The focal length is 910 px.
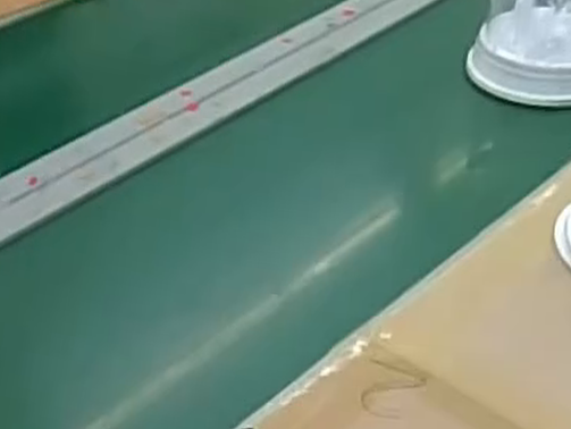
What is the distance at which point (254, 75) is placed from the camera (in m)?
1.03

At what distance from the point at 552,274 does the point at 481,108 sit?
30.1cm

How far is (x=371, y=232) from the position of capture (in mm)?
971

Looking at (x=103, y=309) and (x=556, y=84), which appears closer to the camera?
(x=103, y=309)

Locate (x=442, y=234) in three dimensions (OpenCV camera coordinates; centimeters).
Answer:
(16.4, 2.2, 98.5)

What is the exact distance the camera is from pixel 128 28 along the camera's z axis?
4.582ft

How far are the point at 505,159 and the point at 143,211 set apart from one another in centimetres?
39.3

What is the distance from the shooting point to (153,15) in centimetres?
142.0

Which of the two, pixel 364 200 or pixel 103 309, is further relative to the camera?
pixel 364 200

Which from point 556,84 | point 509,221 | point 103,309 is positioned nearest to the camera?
point 509,221

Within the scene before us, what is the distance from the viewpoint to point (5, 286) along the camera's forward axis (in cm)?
79.4

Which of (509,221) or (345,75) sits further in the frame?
(345,75)

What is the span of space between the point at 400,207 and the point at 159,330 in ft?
0.94

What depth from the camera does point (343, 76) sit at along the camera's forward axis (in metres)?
0.97

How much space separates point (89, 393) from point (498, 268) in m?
0.39

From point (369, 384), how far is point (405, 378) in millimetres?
26

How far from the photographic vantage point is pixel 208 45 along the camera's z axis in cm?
152.6

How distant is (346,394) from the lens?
63.9 centimetres

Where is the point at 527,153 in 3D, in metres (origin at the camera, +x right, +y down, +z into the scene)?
(0.254, -0.063, 1.001)

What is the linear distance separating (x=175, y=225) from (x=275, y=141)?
13.6 cm

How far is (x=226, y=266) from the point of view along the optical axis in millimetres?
930

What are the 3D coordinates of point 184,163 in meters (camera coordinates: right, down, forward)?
(-0.101, -0.050, 0.899)

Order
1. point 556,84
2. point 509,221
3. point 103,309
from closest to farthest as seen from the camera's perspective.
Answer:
1. point 509,221
2. point 103,309
3. point 556,84
